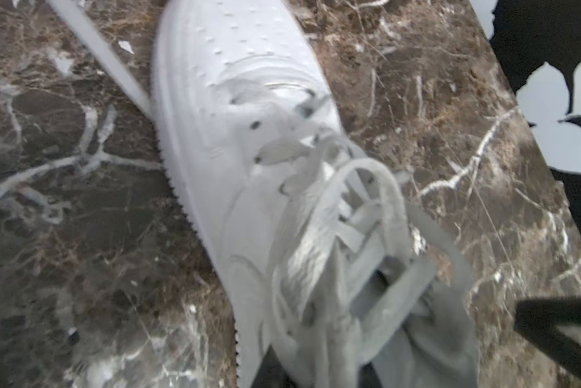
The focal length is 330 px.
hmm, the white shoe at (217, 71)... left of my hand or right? Left.
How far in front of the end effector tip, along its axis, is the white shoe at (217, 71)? 0.096 meters.
